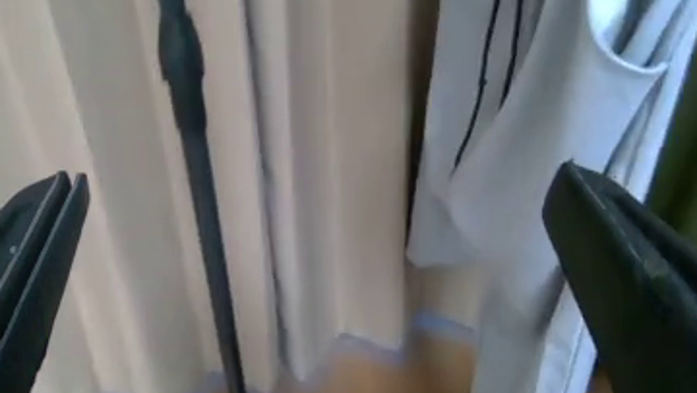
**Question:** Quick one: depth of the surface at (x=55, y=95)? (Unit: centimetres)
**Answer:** 69.2 centimetres.

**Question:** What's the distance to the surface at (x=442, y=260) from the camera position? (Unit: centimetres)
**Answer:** 105.3 centimetres.

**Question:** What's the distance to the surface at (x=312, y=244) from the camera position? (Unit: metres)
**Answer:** 0.963 metres.

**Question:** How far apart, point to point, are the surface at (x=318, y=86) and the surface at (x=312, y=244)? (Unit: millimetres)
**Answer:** 259 millimetres.

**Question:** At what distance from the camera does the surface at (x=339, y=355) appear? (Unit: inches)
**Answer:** 47.8 inches.

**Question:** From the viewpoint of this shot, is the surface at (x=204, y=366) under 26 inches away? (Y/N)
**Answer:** N.

